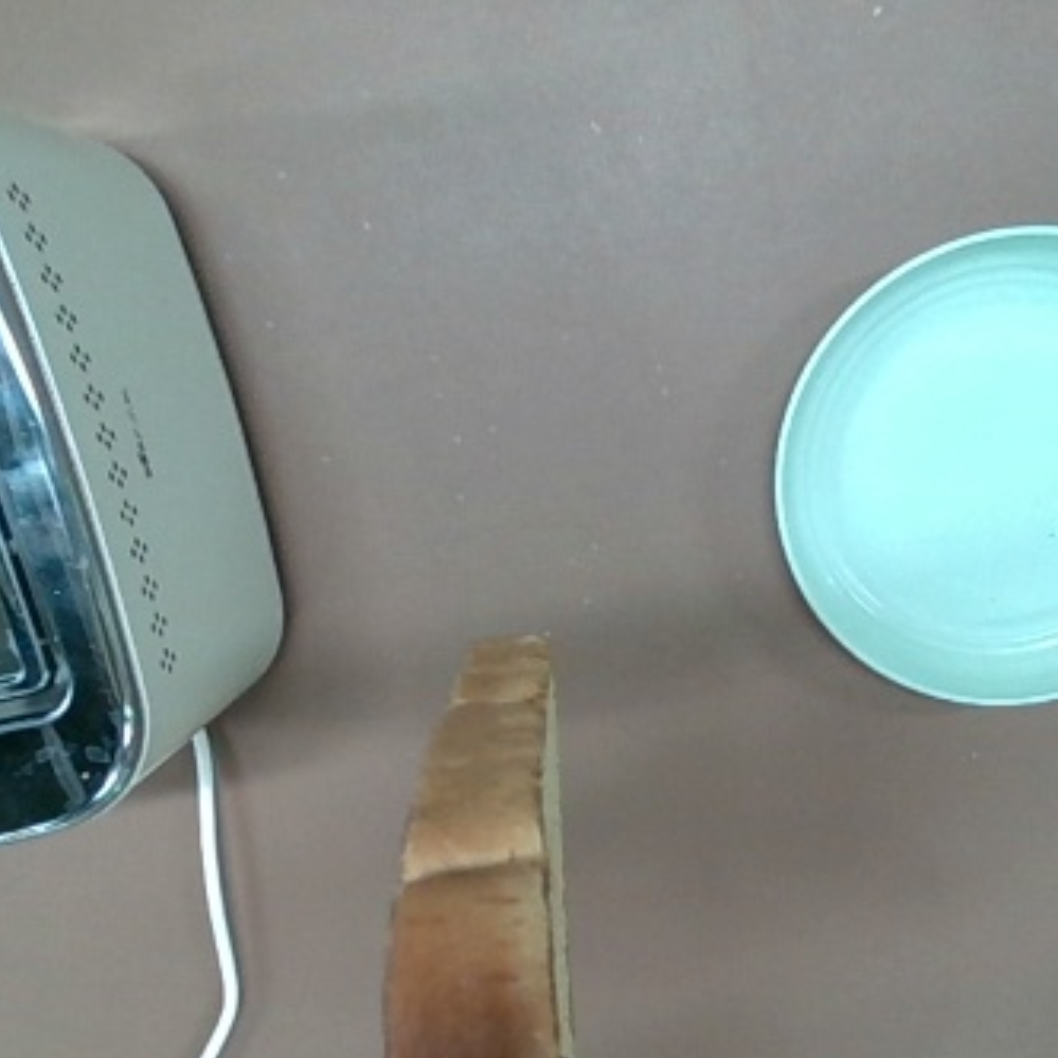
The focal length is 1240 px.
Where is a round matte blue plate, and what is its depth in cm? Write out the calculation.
Pixel: (1018, 455)
Opposite edges: (1019, 230), (1019, 700)
Span in pixels = 700 - 230 = 470 px
True span: about 19.8 cm
Distance = focal length * true span / span in pixels = 1240 * 19.8 / 470 = 52.2 cm
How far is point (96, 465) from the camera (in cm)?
40.3
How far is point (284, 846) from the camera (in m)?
0.613
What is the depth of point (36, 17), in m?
0.518
